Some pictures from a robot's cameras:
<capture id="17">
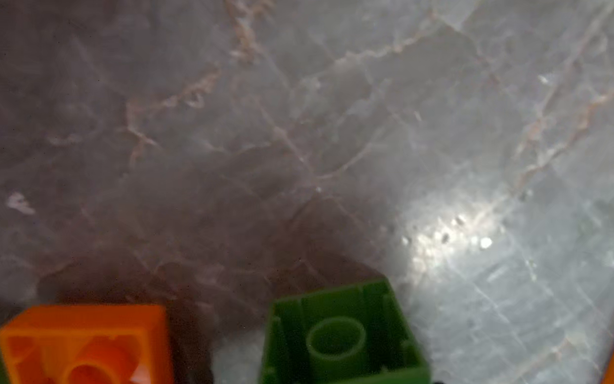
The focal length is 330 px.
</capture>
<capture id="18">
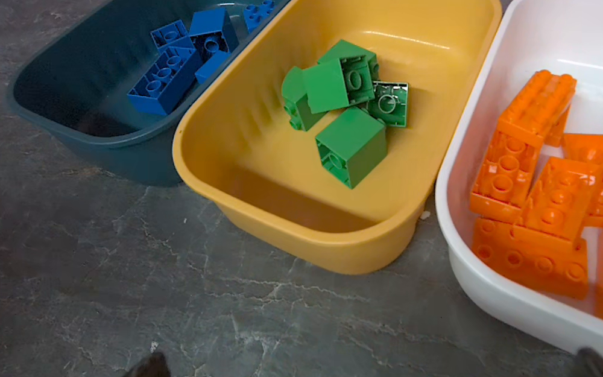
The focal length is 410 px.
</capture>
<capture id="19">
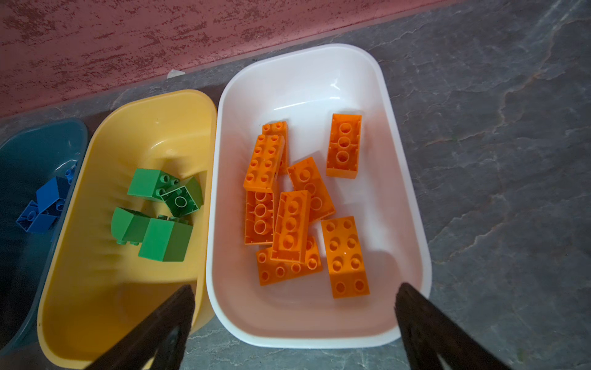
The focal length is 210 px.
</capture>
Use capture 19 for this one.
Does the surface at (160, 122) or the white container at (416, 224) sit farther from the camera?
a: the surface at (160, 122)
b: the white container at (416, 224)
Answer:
a
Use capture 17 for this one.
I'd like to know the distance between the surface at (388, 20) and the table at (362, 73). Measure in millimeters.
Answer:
11mm
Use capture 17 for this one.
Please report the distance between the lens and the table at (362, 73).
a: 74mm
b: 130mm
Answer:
a
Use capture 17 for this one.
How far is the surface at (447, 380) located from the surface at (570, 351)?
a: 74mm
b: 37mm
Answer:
b
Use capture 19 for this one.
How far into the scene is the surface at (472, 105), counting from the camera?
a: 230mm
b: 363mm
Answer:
a
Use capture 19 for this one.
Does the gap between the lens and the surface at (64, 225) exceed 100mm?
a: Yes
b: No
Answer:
a
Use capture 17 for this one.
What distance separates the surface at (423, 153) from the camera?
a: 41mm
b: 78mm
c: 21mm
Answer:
b
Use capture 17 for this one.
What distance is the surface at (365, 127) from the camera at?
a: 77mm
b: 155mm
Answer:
a
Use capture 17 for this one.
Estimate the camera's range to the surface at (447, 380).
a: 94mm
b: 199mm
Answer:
a
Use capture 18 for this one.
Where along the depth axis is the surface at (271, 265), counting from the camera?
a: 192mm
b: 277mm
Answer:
b
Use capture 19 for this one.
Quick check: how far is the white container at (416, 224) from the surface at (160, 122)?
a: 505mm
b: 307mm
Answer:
b
